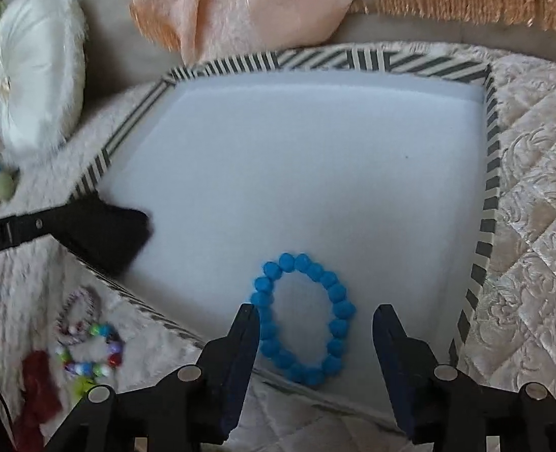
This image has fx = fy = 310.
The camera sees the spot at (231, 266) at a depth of 190 mm.
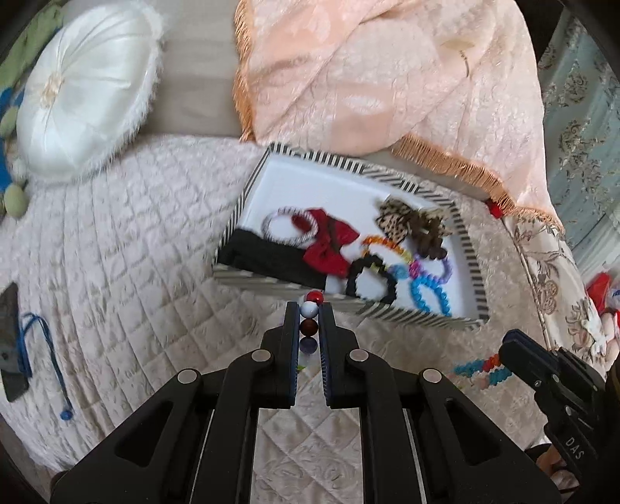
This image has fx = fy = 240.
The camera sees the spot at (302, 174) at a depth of 352 mm.
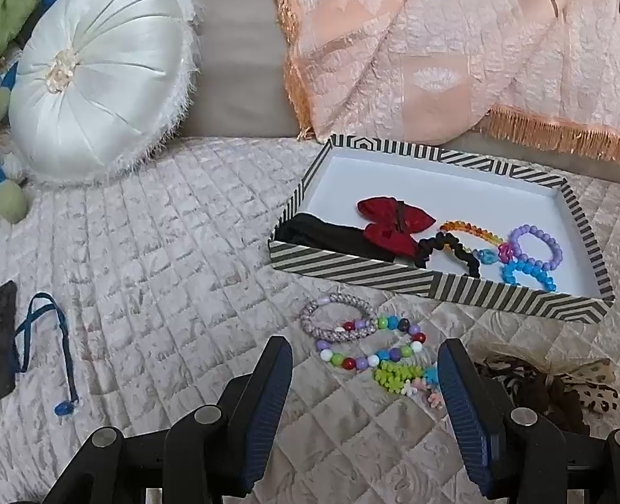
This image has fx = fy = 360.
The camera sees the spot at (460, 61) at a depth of 432 mm.
